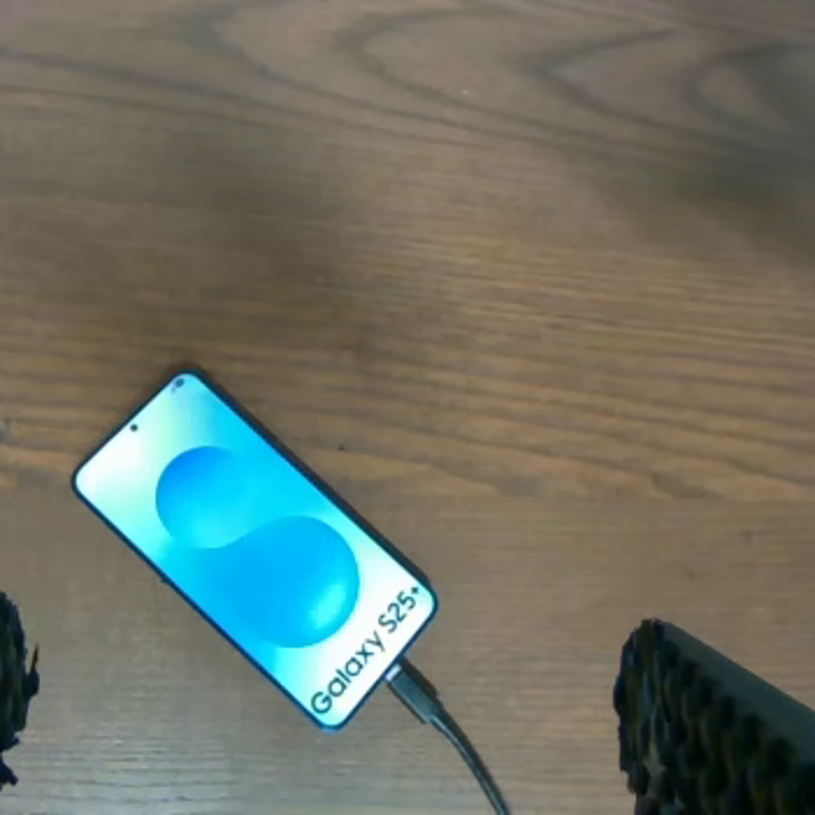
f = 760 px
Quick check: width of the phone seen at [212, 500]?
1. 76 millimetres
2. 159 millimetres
1
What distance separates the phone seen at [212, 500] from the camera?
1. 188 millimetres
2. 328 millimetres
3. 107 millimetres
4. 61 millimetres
2
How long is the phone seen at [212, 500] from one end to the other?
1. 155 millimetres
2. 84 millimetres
1
